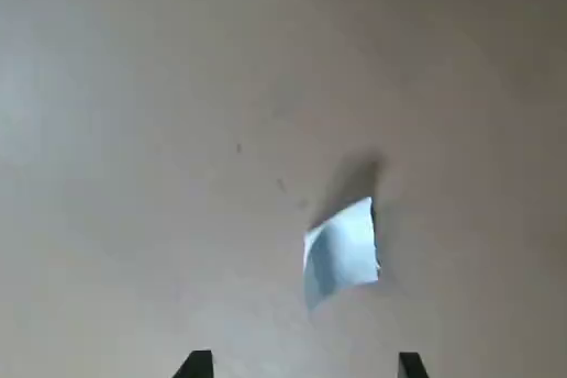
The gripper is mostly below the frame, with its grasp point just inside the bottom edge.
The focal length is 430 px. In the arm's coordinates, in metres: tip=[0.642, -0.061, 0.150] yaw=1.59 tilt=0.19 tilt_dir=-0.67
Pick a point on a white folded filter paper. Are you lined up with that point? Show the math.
White folded filter paper: pixel (342, 251)
Where the gripper would land: (343, 243)
Offset right in the picture ≈ -0.001 m
Offset up in the picture ≈ -0.005 m
Picture right, in the arm's axes = (cos(yaw), sin(yaw)) = (cos(1.59), sin(1.59)) = (-0.019, 1.000)
Picture up, in the arm's axes = (-sin(yaw), cos(yaw)) = (-1.000, -0.019)
Move = offset right * picture right + offset up * picture up = -0.001 * (-0.019, 1.000) + (-0.005) * (-1.000, -0.019) = (0.005, -0.001) m
Goal = tip + move = (0.642, -0.061) + (0.005, -0.001) = (0.647, -0.062) m
Length of the move = sqrt(0.005^2 + (-0.001)^2) = 0.005 m
Lined up (within 0.02 m)? 0.005 < 0.02, so yes
